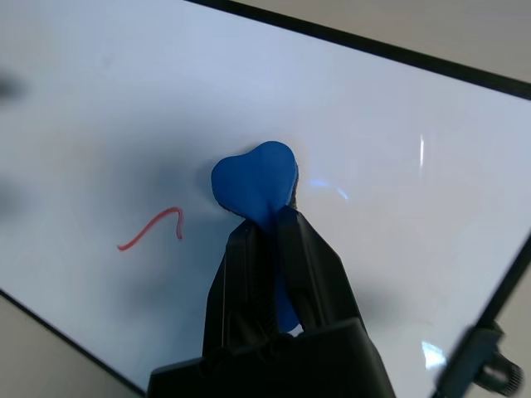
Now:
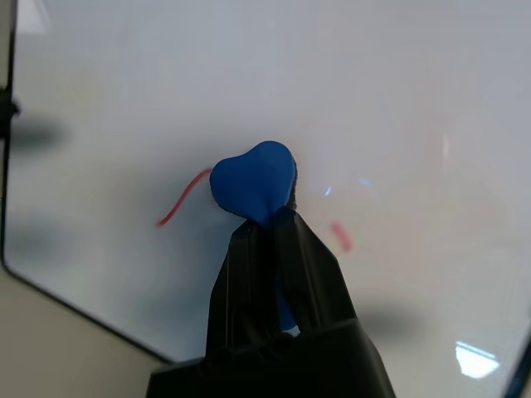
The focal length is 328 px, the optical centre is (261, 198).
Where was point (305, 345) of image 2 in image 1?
on the gripper
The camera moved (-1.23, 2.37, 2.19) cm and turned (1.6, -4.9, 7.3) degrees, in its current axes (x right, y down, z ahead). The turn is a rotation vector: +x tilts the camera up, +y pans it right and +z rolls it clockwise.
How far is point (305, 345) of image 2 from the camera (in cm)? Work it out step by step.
In image 1: it moves with the camera, so can't triangulate
Estimated depth ≈ 6.7 cm
